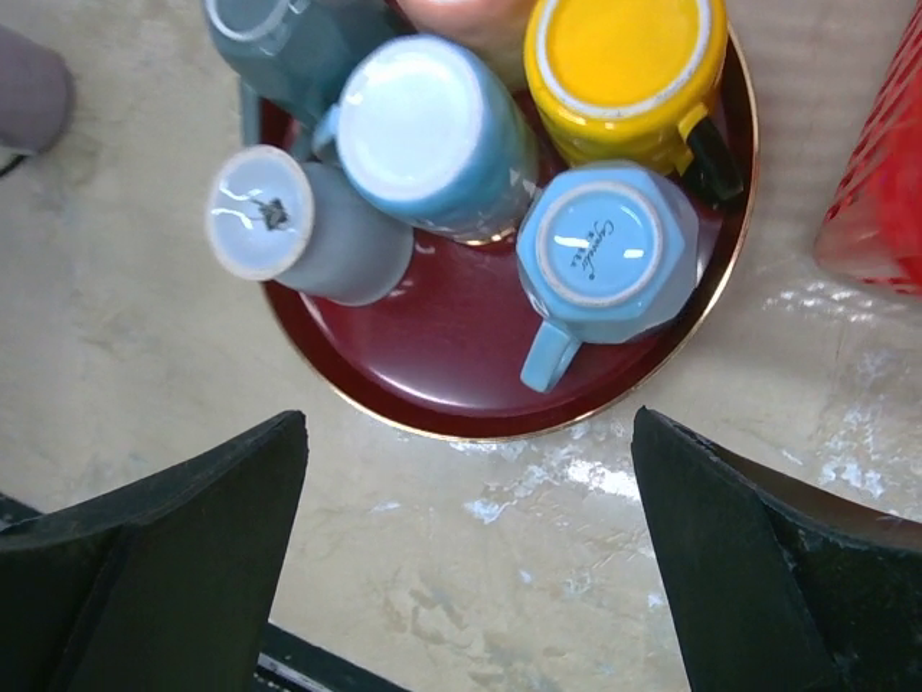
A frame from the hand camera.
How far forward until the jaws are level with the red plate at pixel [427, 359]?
146 millimeters ahead.

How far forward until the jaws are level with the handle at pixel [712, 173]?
144 millimeters ahead.

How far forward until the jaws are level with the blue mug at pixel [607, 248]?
86 millimeters ahead.

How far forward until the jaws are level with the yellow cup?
154 millimeters ahead.

